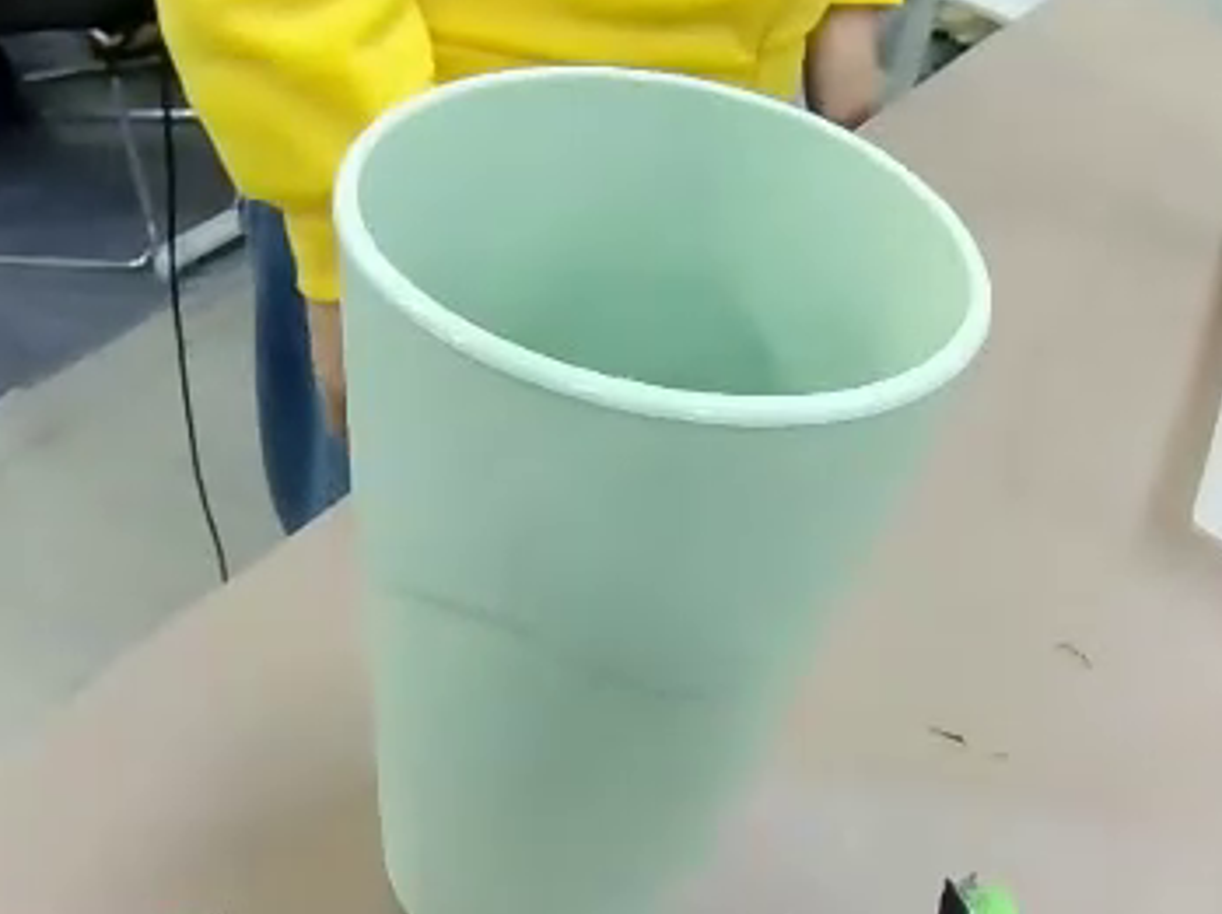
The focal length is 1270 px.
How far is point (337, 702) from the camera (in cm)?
29.7
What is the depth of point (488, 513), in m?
0.152
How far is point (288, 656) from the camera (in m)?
0.305
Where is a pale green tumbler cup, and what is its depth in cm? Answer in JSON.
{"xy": [663, 316], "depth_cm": 20.8}
